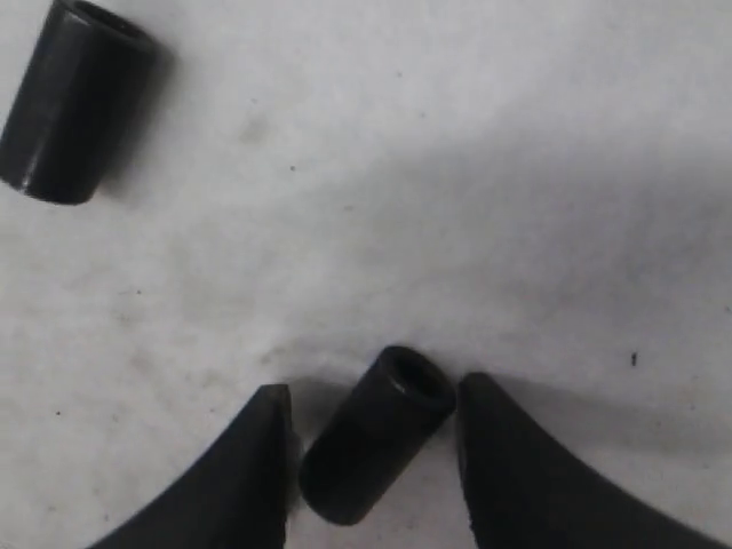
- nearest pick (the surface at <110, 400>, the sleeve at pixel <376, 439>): the sleeve at pixel <376, 439>
